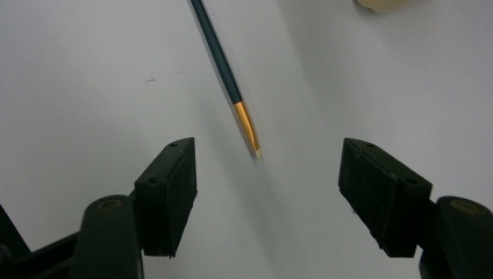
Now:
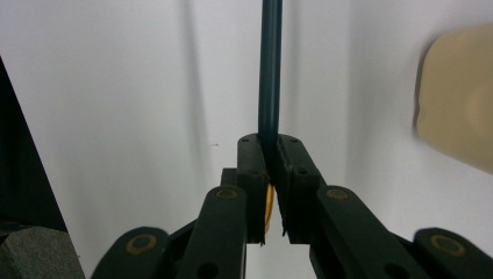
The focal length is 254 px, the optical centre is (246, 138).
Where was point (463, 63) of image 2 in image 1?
out of view
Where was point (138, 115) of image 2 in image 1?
[59, 67]
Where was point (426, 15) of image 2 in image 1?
out of view
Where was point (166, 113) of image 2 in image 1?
[88, 57]
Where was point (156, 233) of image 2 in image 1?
on the gripper
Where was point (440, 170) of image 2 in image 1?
[402, 43]
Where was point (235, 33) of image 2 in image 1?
out of view
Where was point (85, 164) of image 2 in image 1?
[16, 138]
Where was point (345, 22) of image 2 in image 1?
out of view
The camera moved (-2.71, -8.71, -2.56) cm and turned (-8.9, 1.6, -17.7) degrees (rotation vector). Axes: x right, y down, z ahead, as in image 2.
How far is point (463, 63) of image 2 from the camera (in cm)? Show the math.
Same point in image 1: out of view, so can't triangulate
Estimated depth ≈ 14.4 cm
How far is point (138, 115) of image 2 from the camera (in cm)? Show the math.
Same point in image 1: (59, 67)
Lens distortion: small
Without the rotation = (59, 67) rotated by (8.9, -1.6, 17.7) degrees = (73, -41)
Shift in y = -41 - 115 = -156 px
Pixels from centre = -41 - 138 = -179 px
Depth = (focal length · move down - pixels from centre · move ahead) / shift = (254 · (-8.71) - (-179) · (-2.56)) / (-156) = (-2212.34 - 458.24) / (-156) = -2670.58 / (-156) = 17.1 cm
